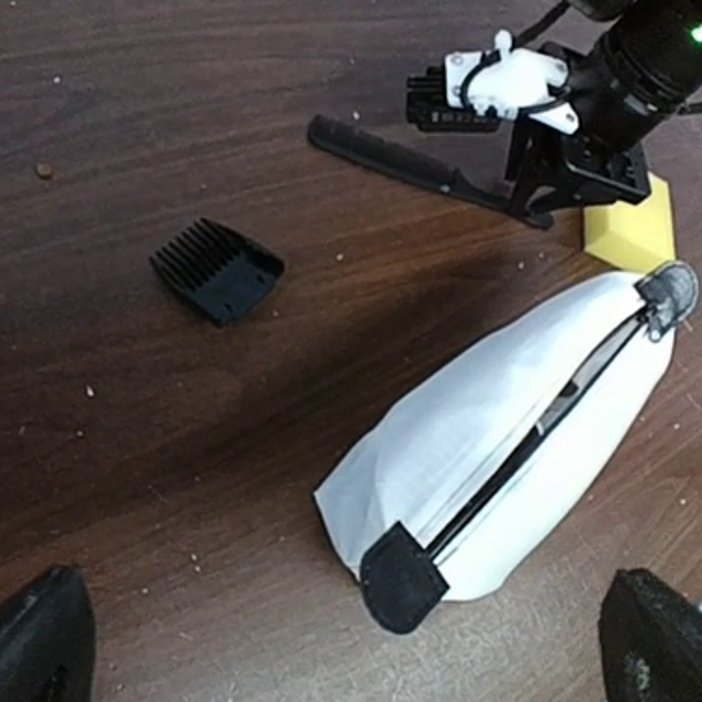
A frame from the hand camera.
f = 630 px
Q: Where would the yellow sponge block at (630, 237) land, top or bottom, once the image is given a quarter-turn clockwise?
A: bottom
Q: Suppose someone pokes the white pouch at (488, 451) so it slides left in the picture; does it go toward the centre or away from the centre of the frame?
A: toward the centre
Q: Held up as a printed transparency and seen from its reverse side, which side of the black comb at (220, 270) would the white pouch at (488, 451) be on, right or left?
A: left
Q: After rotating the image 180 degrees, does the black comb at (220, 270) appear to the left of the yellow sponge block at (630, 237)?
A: no
